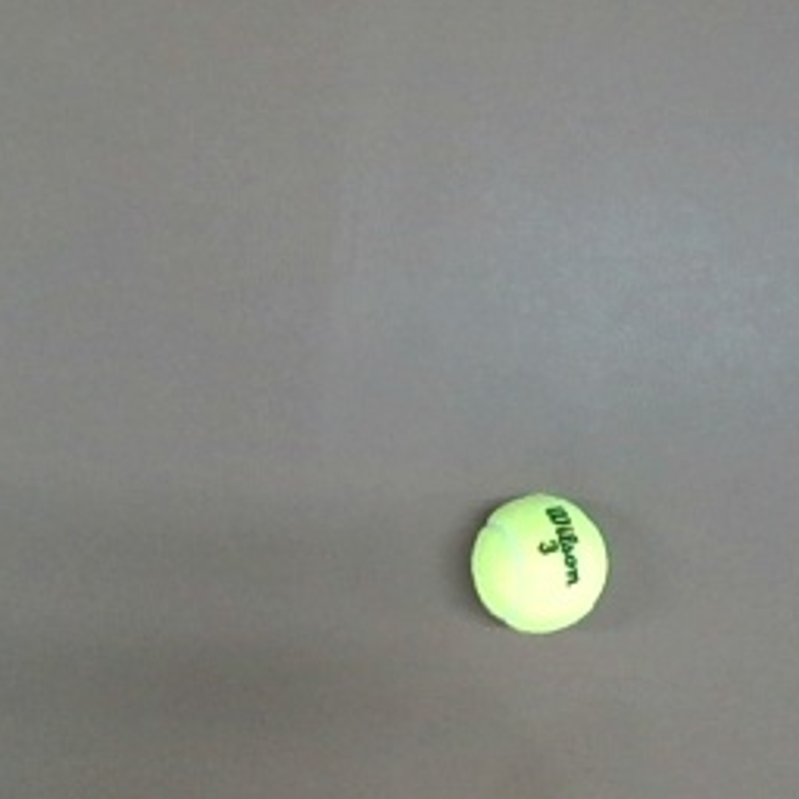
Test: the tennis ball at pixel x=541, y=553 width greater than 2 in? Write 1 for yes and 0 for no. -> 1
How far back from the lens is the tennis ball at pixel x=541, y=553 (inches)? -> 23.1
